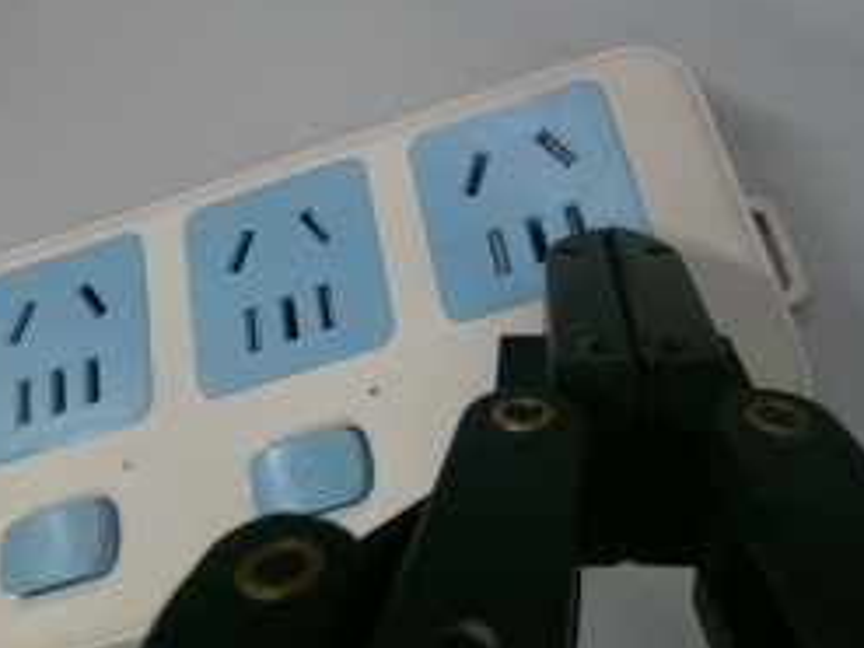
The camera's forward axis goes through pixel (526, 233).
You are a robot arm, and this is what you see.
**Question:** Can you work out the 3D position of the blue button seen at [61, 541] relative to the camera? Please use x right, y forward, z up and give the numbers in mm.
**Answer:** (-71, 115, -47)

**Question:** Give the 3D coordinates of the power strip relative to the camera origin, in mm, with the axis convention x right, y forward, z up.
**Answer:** (-49, 120, -20)

